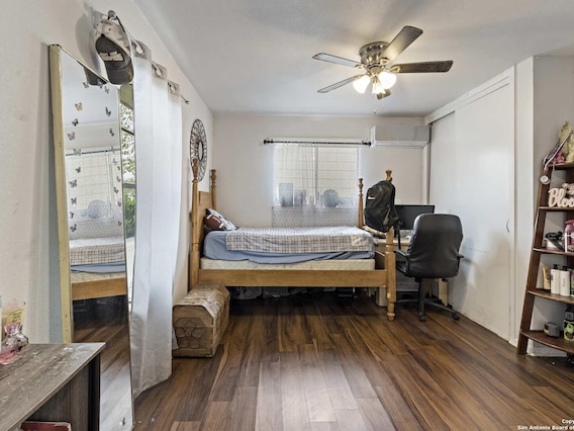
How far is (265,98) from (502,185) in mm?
2585

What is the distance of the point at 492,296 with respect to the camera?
2975 mm

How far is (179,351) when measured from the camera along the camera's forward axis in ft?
7.67

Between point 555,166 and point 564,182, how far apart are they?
0.66 ft

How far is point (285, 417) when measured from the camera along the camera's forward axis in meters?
1.69

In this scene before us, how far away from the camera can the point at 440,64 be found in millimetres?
2134

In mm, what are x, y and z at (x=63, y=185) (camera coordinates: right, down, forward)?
(-857, -114, 1158)

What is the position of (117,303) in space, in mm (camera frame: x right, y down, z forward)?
(-837, 431, 1500)

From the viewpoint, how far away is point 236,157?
14.3 feet

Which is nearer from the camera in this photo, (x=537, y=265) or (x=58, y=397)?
(x=58, y=397)

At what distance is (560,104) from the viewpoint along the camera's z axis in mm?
2517

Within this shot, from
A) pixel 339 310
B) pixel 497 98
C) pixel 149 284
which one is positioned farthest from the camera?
pixel 339 310

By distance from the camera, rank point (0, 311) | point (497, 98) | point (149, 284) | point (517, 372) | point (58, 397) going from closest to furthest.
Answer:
point (0, 311), point (58, 397), point (149, 284), point (517, 372), point (497, 98)

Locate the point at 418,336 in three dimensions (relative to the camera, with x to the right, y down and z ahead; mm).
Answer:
(1186, 1089, 2799)

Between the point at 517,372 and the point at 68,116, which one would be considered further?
the point at 517,372

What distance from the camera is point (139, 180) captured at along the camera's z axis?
5.74 ft

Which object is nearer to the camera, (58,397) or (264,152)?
(58,397)

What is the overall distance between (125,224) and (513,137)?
3127 mm

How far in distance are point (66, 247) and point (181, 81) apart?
2082mm

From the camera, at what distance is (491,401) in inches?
73.7

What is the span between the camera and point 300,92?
3.36 m

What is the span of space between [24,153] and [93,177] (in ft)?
1.01

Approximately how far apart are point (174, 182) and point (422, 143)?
349 cm
